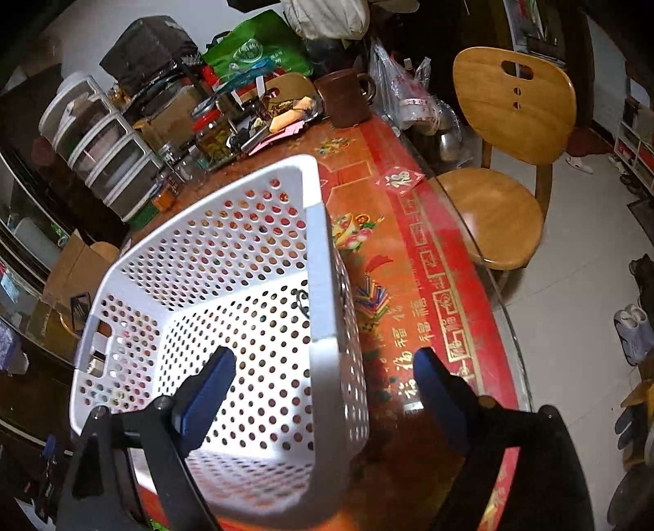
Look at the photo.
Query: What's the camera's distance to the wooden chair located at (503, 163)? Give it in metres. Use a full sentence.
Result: The camera sees the wooden chair located at (503, 163) at a depth of 1.114 m.
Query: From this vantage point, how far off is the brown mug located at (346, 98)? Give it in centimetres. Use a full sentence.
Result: The brown mug located at (346, 98) sits 40.9 cm from the camera.
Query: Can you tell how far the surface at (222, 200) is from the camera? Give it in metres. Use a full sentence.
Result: The depth of the surface at (222, 200) is 0.192 m.
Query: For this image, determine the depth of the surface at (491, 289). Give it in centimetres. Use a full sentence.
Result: Measured from the camera, the surface at (491, 289) is 19.5 cm away.
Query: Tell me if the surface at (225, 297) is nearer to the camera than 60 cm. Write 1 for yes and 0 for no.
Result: 1
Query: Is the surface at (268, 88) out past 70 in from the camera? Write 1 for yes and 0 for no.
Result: 0
